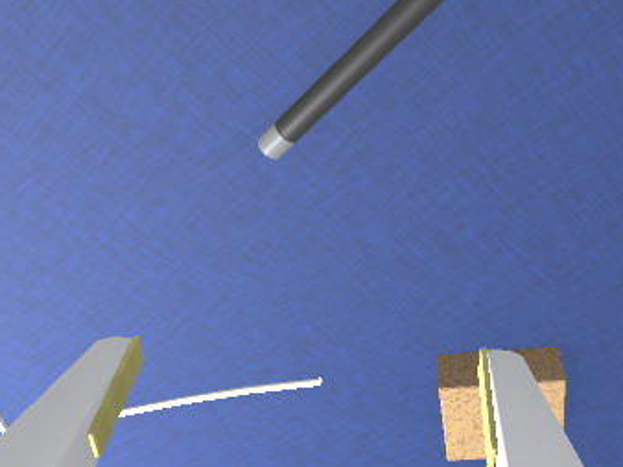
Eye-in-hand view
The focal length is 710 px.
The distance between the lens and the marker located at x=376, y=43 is 28.7cm.
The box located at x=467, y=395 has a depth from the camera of 39.6cm.
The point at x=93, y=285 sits 40.8cm from the camera.
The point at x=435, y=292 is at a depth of 38.6cm.
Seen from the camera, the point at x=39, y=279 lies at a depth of 41.0cm.
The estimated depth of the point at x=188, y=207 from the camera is 36.8cm.
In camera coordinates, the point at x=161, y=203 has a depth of 36.8cm.
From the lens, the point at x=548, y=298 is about 38.0cm away.
